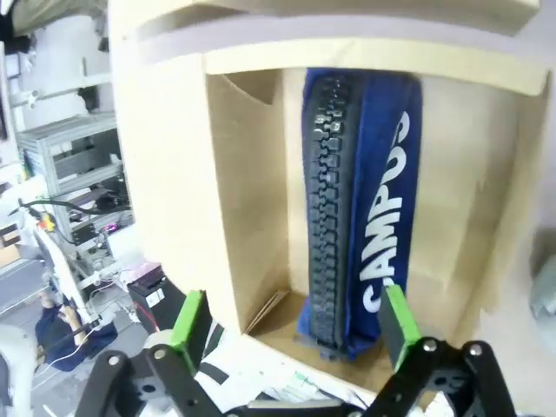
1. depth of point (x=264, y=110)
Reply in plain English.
Measured from the camera, point (x=264, y=110) is 22.8 cm away.
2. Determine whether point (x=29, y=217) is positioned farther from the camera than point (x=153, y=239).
Yes.
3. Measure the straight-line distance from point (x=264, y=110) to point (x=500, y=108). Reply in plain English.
The distance separating point (x=264, y=110) and point (x=500, y=108) is roughly 16.9 cm.
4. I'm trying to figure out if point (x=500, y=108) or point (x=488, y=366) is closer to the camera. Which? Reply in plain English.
Of point (x=500, y=108) and point (x=488, y=366), the shallower in depth is point (x=488, y=366).
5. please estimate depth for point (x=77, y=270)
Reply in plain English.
The estimated depth of point (x=77, y=270) from the camera is 163.2 cm.
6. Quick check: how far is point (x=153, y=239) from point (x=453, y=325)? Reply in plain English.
Measured in 3D, the distance from point (x=153, y=239) to point (x=453, y=325) is 33.2 cm.
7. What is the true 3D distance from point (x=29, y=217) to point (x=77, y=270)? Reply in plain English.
The real-world distance between point (x=29, y=217) and point (x=77, y=270) is approximately 69.2 cm.
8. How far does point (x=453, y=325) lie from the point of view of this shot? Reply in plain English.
The picture puts point (x=453, y=325) at a depth of 23.7 cm.
